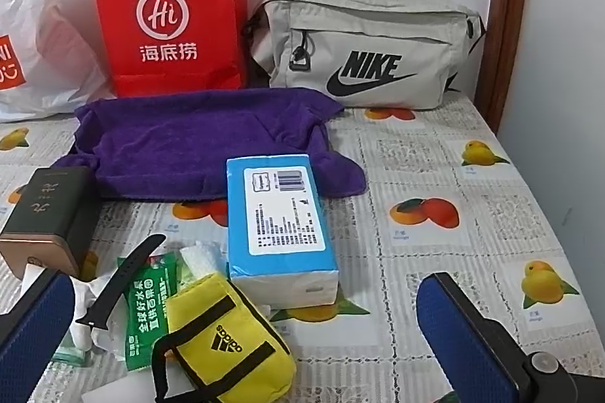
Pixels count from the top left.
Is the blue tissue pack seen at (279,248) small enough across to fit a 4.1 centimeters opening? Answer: No
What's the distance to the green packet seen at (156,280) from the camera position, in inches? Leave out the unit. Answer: 13.1
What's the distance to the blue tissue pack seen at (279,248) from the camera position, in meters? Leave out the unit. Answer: 0.325
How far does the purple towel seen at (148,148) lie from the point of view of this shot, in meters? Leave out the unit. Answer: 0.552
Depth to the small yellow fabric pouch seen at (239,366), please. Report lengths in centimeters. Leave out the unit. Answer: 26.3
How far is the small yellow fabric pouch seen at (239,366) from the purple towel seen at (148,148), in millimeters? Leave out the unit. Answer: 357
